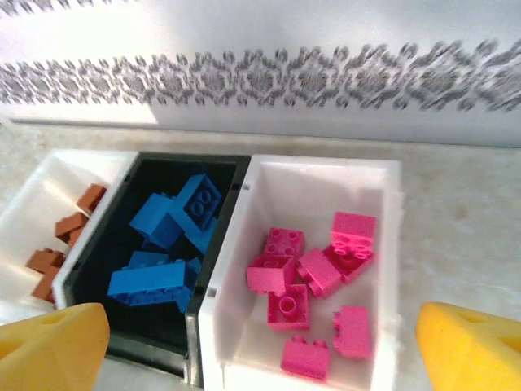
fingertips to the pink brick at pixel column 352, row 342, forward component along the tool axis only?
Answer: About 8.6 cm
lateral delta fingertips to the magenta pink lego at pixel column 285, row 242
Answer: 2.2 cm right
In the wrist cam view, is the pink brick at pixel column 352, row 342 up or down from where the gripper points, and by how much?
Answer: 11.2 cm down
Along the approach direction, how far must the gripper still advance to reach the magenta pink lego at pixel column 285, row 242?
Answer: About 17.3 cm
If I wanted my jaws lined up with the pink brick at pixel column 352, row 342, how far would I slide sideways?
Answer: 6.3 cm right
